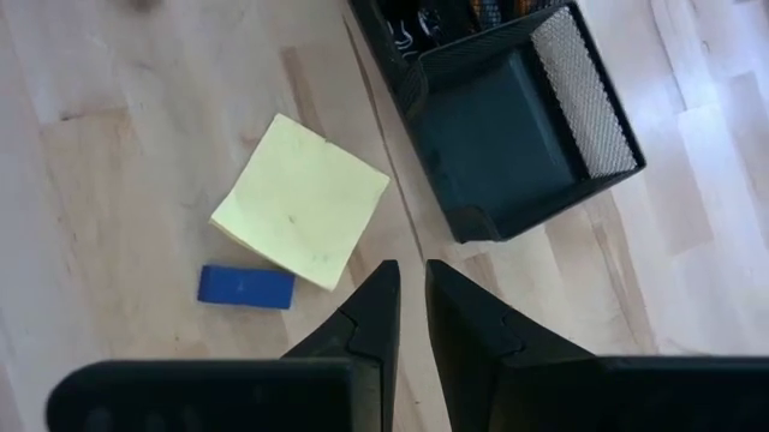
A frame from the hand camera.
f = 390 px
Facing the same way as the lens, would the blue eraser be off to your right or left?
left
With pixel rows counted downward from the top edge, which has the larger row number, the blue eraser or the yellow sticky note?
the blue eraser
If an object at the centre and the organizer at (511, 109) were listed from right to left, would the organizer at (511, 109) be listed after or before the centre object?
before
